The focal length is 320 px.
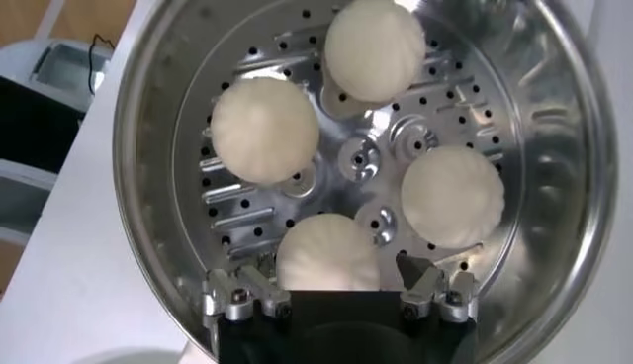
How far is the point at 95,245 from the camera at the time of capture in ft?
1.189

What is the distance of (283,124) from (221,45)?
91 mm

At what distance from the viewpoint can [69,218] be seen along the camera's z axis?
1.190ft

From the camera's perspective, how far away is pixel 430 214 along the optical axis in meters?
0.218

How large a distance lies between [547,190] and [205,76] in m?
0.262

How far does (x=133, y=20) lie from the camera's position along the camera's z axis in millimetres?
401

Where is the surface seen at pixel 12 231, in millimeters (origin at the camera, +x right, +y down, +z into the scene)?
(-788, 124, 823)

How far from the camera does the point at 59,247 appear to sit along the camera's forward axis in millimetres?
358

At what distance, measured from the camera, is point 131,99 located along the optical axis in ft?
0.583

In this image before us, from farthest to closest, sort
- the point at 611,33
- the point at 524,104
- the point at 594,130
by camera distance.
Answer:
the point at 611,33 > the point at 524,104 > the point at 594,130

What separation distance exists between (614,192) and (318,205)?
0.184 metres

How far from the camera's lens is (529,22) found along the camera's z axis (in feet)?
0.698

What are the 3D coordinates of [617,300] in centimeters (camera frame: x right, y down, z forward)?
(31.4, 12.3, 33.9)

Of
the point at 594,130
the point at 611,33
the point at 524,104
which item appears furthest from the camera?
the point at 611,33

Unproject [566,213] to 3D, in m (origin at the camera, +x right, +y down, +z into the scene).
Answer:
(0.158, 0.019, 0.206)

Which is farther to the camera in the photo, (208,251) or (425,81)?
(425,81)

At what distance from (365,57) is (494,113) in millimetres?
120

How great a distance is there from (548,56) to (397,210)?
0.474ft

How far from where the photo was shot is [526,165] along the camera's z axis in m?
0.249

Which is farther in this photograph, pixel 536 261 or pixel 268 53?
pixel 268 53

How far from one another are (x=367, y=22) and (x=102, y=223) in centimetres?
35.2

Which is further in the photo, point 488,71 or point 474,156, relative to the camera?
point 488,71

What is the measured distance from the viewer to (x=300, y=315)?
0.151 m
